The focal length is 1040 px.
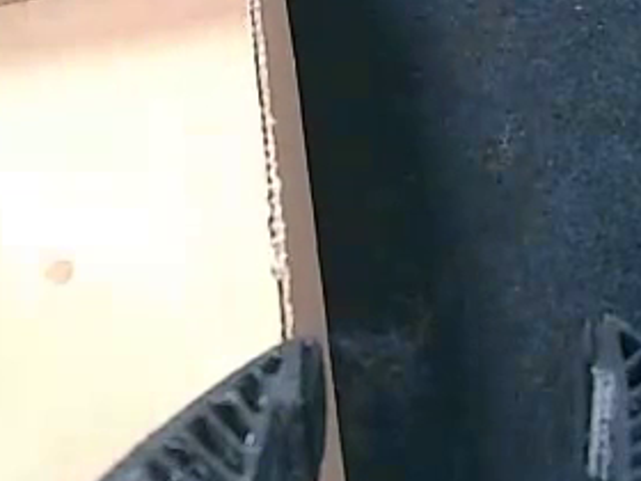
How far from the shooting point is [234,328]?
19.2 centimetres

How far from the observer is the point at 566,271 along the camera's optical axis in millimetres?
193

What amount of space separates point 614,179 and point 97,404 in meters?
0.10

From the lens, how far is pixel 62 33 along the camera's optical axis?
22.4 centimetres

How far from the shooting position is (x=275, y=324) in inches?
7.62

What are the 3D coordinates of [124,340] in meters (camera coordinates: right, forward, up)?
(-0.035, 0.194, -0.018)

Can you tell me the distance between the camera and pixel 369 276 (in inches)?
7.94

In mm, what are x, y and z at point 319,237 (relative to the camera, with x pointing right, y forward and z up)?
(0, 207, 1)

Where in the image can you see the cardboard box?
(248, 37)

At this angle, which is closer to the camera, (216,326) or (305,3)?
(216,326)

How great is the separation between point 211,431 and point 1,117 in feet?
0.41

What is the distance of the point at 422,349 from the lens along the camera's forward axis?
0.634 feet

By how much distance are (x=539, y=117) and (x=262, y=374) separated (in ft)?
0.35

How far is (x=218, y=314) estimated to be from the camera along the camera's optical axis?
0.19 metres

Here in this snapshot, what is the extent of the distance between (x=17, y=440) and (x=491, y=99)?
4.38 inches

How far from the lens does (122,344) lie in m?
0.19
